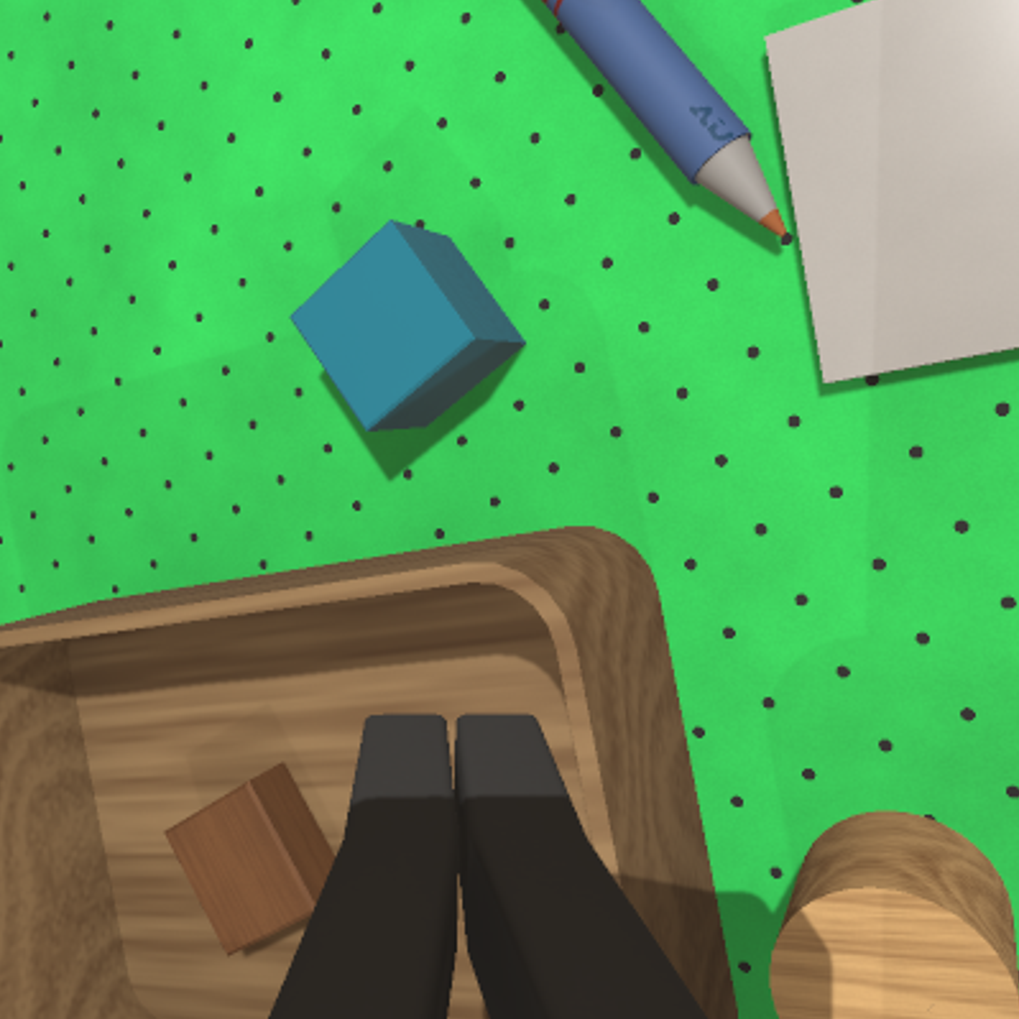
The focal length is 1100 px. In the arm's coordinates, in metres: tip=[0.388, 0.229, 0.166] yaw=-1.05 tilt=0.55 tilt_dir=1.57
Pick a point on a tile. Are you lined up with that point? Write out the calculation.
Tile: pixel (989, 151)
Where the gripper would land: (711, 574)
Gap right in the image: about 0.055 m
Gap up in the image: about 0.094 m
Image right, in the arm's axes = (cos(yaw), sin(yaw)) = (cos(-1.05), sin(-1.05)) = (0.498, -0.867)
Image up, in the arm's axes = (-sin(yaw), cos(yaw)) = (0.867, 0.498)
Move = gap right * image right + gap up * image up = 0.055 * (0.498, -0.867) + 0.094 * (0.867, 0.498) = (0.109, -0.001) m
Goal = tip + move = (0.388, 0.229) + (0.109, -0.001) = (0.497, 0.228) m
Length of the move = sqrt(0.109^2 + (-0.001)^2) = 0.109 m
Lined up (within 0.02 m)? 0.109 >= 0.02, so no
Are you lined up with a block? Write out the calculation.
Block: pixel (404, 328)
Where the gripper would land: (711, 574)
Gap right in the image: about -0.066 m
Gap up in the image: about 0.061 m
Image right, in the arm's axes = (cos(yaw), sin(yaw)) = (cos(-1.05), sin(-1.05)) = (0.498, -0.867)
Image up, in the arm's axes = (-sin(yaw), cos(yaw)) = (0.867, 0.498)
Move = gap right * image right + gap up * image up = -0.066 * (0.498, -0.867) + 0.061 * (0.867, 0.498) = (0.020, 0.088) m
Goal = tip + move = (0.388, 0.229) + (0.020, 0.088) = (0.408, 0.317) m
Length of the move = sqrt(0.020^2 + 0.088^2) = 0.090 m
Lined up (within 0.02 m)? 0.090 >= 0.02, so no
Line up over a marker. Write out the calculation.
Marker: pixel (626, 44)
Where the gripper would land: (711, 574)
Gap right in the image: about -0.019 m
Gap up in the image: about 0.124 m
Image right, in the arm's axes = (cos(yaw), sin(yaw)) = (cos(-1.05), sin(-1.05)) = (0.498, -0.867)
Image up, in the arm's axes = (-sin(yaw), cos(yaw)) = (0.867, 0.498)
Move = gap right * image right + gap up * image up = -0.019 * (0.498, -0.867) + 0.124 * (0.867, 0.498) = (0.098, 0.078) m
Goal = tip + move = (0.388, 0.229) + (0.098, 0.078) = (0.486, 0.307) m
Length of the move = sqrt(0.098^2 + 0.078^2) = 0.125 m
Lined up before the move (within 0.02 m)? 0.125 >= 0.02, so no
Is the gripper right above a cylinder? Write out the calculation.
Cylinder: pixel (900, 964)
Where the gripper would land: (711, 574)
Gap right in the image: about 0.046 m
Gap up in the image: about -0.067 m
Image right, in the arm's axes = (cos(yaw), sin(yaw)) = (cos(-1.05), sin(-1.05)) = (0.498, -0.867)
Image up, in the arm's axes = (-sin(yaw), cos(yaw)) = (0.867, 0.498)
Move = gap right * image right + gap up * image up = 0.046 * (0.498, -0.867) + (-0.067) * (0.867, 0.498) = (-0.035, -0.073) m
Goal = tip + move = (0.388, 0.229) + (-0.035, -0.073) = (0.353, 0.156) m
Length of the move = sqrt((-0.035)^2 + (-0.073)^2) = 0.081 m
Lined up (within 0.02 m)? 0.081 >= 0.02, so no
